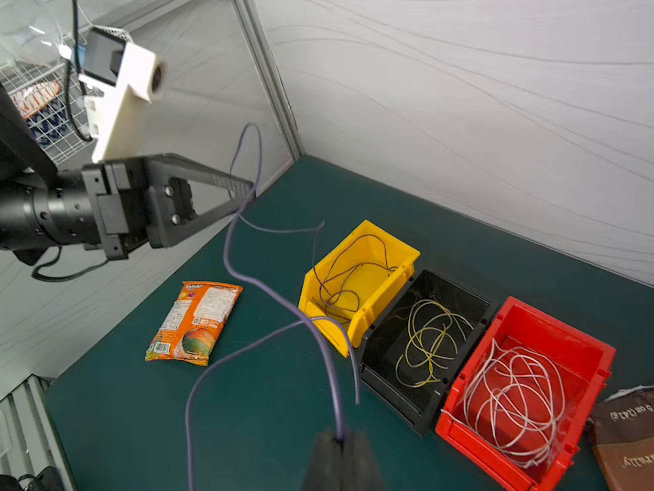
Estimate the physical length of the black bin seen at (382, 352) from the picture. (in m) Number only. 0.186
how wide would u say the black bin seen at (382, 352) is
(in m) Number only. 0.121
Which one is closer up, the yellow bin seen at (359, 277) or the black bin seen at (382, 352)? black bin
